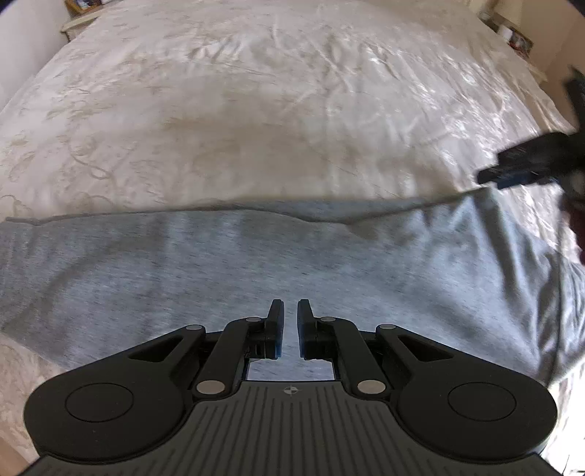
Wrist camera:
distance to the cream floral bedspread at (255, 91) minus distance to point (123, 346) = 142 millimeters
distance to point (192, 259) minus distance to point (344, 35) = -223 millimeters
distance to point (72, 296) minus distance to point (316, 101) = -134 millimeters
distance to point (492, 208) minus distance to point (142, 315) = 83 millimeters
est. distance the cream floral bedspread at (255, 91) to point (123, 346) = 377 millimeters
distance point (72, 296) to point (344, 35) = 703 millimeters
